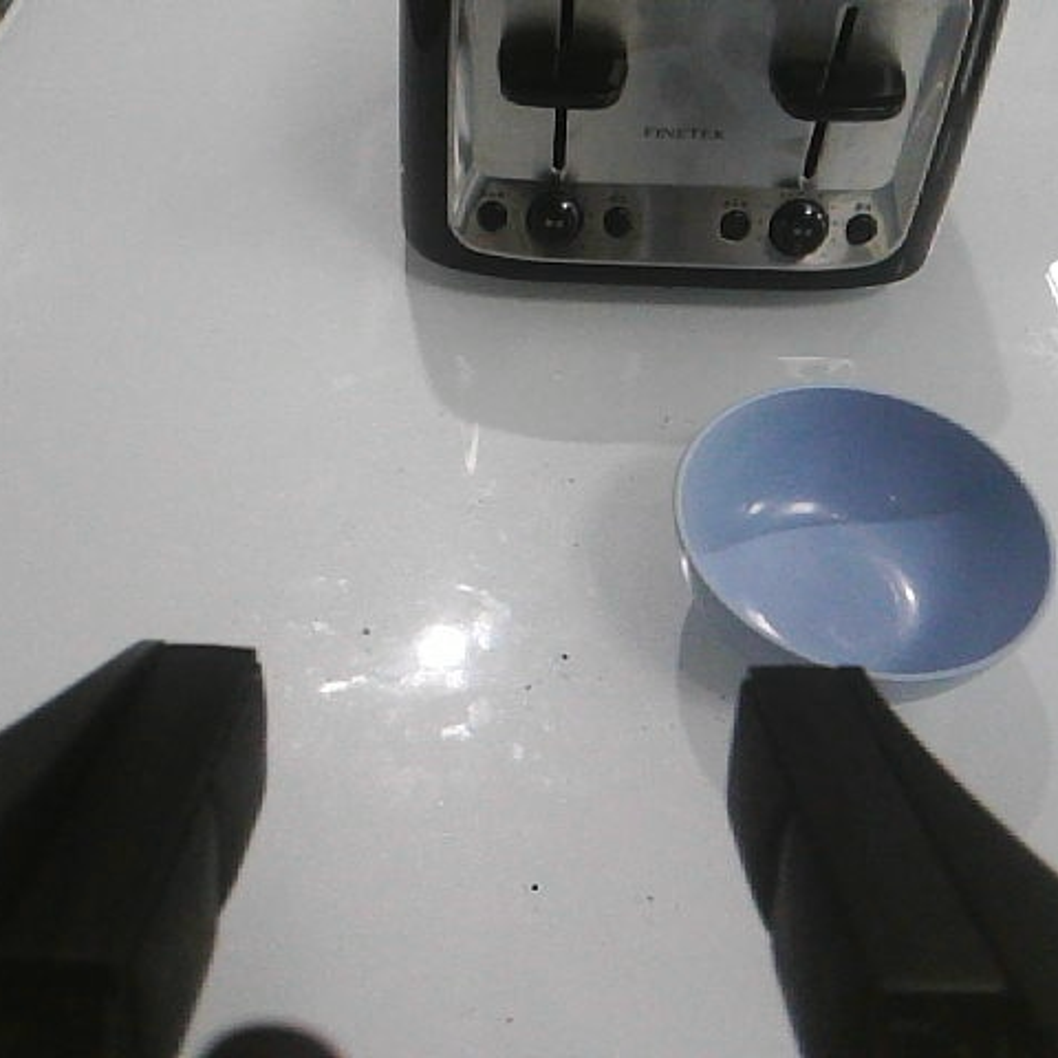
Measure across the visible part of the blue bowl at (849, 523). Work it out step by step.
Actual span ≈ 13.1 cm
Edge pixels: (677, 488), (1050, 576)
Span in pixels = √((1050 − 677)² + (576 − 488)²) = 383 px
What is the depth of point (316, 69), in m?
0.68
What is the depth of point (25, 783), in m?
0.08
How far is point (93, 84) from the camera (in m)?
0.67
